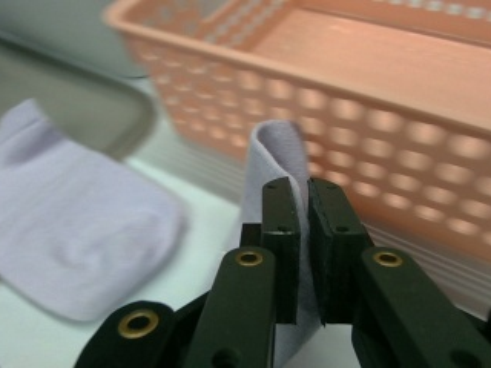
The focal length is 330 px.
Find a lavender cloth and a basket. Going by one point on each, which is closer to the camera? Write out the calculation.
Lavender cloth: pixel (57, 218), depth ~ 18.4 cm
Basket: pixel (444, 118), depth ~ 10.9 cm
Compare the depths: 10.9 < 18.4
Closer to the camera: basket
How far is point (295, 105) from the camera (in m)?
0.142
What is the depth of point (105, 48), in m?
0.249
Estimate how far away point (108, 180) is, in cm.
20.0
